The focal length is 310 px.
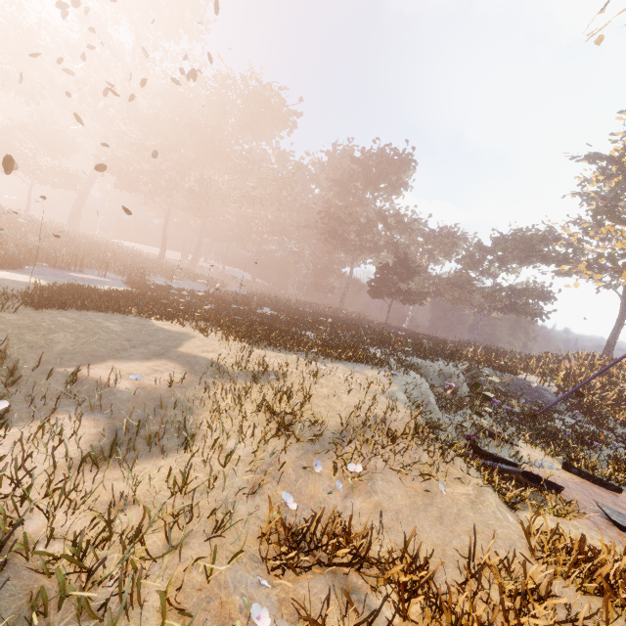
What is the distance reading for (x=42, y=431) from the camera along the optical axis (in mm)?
4207

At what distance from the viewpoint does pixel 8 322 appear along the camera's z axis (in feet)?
24.1

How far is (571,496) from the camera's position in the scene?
706 centimetres

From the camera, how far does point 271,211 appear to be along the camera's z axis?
61.8m

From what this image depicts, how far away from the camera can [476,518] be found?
4879 mm

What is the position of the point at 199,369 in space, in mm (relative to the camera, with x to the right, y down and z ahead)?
(-2890, 1426, 7938)

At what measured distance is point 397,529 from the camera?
4.41 meters

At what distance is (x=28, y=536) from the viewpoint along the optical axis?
279 cm

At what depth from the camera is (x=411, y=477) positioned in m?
5.46

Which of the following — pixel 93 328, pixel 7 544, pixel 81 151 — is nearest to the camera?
pixel 7 544

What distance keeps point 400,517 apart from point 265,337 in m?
7.44

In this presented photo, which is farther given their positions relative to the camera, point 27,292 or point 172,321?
point 172,321

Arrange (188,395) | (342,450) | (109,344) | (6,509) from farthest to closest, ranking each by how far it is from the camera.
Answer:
(109,344) → (188,395) → (342,450) → (6,509)

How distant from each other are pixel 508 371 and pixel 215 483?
66.9 feet

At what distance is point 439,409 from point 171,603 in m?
10.7

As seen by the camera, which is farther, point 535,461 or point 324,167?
point 324,167

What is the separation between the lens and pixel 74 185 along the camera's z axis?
1695 inches

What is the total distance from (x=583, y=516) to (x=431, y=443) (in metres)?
3.55

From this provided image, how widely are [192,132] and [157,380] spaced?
43510 mm

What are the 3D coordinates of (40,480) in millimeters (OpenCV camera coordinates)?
(-3049, 1878, 3504)

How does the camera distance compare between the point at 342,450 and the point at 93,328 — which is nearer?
the point at 342,450

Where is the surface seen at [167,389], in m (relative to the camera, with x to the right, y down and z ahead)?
(-3.09, 1.63, 6.65)

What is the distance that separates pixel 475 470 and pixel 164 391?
20.9 feet
